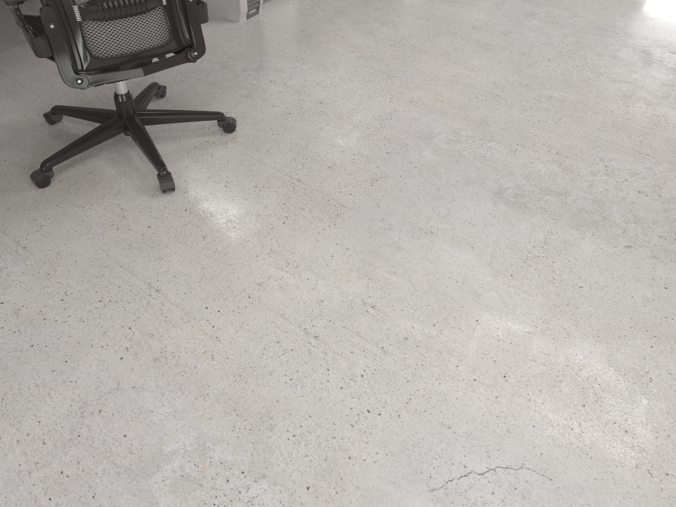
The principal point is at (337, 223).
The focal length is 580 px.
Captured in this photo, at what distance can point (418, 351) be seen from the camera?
1.60 meters

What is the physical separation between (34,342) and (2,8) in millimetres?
2625

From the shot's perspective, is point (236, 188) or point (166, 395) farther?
point (236, 188)

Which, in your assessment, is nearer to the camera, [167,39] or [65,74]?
[65,74]

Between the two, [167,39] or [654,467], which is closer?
[654,467]

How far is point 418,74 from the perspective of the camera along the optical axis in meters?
2.90

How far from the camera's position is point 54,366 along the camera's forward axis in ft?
4.99

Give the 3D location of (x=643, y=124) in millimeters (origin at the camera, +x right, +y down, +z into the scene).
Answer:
(1356, -441, 2591)

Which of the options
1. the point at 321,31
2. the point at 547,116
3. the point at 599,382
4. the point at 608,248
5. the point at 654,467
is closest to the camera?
the point at 654,467

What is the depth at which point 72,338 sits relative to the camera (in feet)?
5.23

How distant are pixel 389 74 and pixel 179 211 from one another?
1.36 m

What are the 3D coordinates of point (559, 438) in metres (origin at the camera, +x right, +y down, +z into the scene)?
(0.54, 0.52, 1.41)

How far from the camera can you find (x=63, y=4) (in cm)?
172

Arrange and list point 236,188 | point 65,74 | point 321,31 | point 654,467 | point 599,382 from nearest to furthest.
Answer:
point 654,467 → point 599,382 → point 65,74 → point 236,188 → point 321,31

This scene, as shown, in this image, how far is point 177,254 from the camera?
73.2 inches

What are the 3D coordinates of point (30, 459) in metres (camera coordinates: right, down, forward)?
(-0.70, 0.54, 1.33)

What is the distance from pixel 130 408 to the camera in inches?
56.6

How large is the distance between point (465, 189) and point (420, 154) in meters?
0.26

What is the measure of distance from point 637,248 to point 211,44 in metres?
2.27

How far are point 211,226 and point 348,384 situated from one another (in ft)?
2.51

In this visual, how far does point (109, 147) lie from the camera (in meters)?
2.31

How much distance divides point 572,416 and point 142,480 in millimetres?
1037

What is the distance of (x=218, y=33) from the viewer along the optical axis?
320 centimetres
